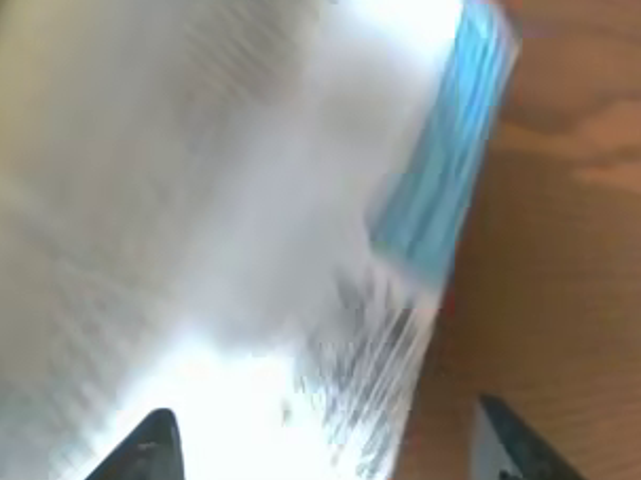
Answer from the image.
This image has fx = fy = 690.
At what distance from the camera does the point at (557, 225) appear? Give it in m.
I'd estimate 0.256 m.
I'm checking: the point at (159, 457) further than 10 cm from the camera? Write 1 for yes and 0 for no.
0
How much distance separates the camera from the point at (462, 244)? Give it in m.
It's 0.225 m away.
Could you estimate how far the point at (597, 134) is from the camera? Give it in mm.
Maybe 272 mm.
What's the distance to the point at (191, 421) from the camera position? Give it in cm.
16.6 cm from the camera.
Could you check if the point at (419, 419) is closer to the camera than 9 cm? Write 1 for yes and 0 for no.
0
